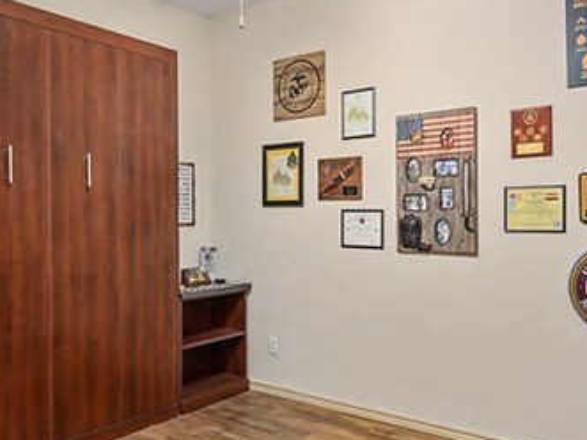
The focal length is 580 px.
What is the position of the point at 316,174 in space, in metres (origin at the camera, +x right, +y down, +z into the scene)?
(0.16, -0.29, 3.78)

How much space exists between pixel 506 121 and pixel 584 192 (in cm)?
54

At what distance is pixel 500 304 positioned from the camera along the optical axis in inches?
118

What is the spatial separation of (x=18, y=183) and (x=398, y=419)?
243 cm

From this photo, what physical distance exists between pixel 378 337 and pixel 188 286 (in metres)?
1.33

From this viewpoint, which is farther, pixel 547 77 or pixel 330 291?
pixel 330 291

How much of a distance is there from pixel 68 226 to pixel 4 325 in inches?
22.7

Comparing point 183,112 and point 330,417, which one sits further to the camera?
point 183,112

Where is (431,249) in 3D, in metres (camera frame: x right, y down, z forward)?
(0.79, 0.17, 3.25)

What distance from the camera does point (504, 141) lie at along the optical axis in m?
2.99

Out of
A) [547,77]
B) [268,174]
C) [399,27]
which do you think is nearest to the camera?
[547,77]

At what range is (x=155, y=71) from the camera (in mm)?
3523

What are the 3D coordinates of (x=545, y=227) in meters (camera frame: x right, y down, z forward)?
(1.26, 0.04, 2.86)

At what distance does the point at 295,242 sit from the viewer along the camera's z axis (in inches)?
153

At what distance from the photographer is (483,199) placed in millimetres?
3065

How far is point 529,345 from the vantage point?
290 centimetres

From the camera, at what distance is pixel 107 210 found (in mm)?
3251

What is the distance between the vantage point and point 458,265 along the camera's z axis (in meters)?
3.16

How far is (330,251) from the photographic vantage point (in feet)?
12.2

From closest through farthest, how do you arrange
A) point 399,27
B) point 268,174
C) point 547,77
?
1. point 547,77
2. point 399,27
3. point 268,174

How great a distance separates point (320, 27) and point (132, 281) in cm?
197

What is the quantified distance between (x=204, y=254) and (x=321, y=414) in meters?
1.43

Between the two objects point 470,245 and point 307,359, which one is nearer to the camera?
point 470,245
